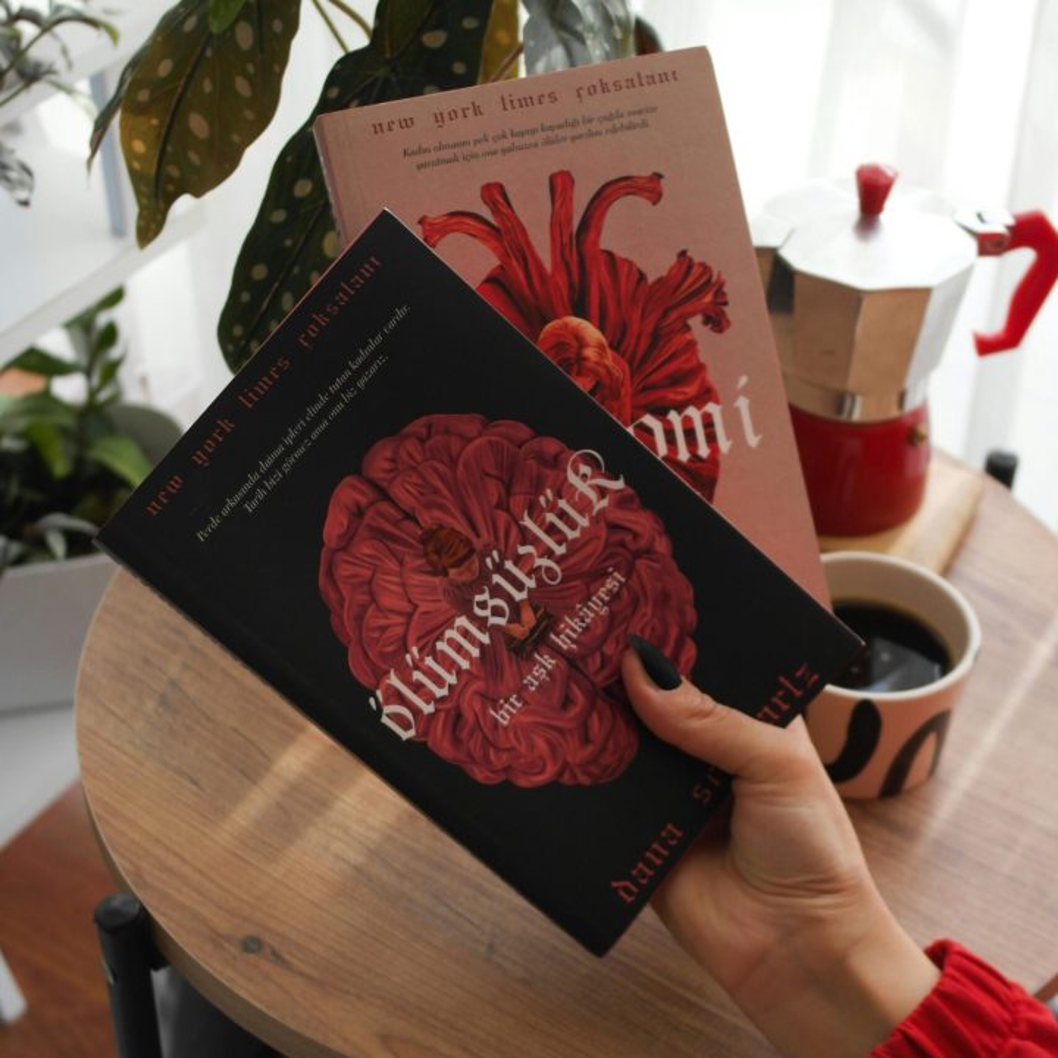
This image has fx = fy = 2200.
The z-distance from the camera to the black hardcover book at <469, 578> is 704 mm.
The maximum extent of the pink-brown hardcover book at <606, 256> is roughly 222 mm.
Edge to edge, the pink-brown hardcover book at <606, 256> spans 115 mm.
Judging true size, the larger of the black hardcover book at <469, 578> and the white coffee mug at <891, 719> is the black hardcover book.
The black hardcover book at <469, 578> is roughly 135 mm across.
